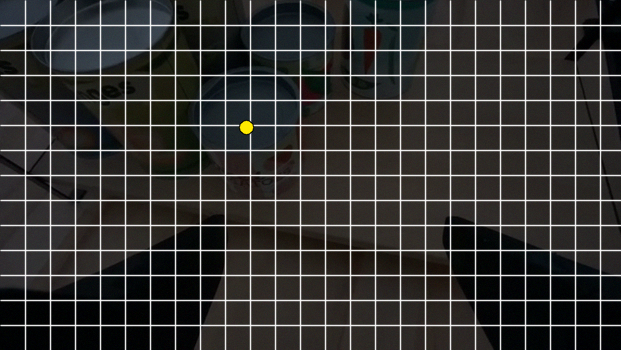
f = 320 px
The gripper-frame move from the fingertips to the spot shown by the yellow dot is 0.049 metres left, 0.021 metres up and 0.084 metres forward.
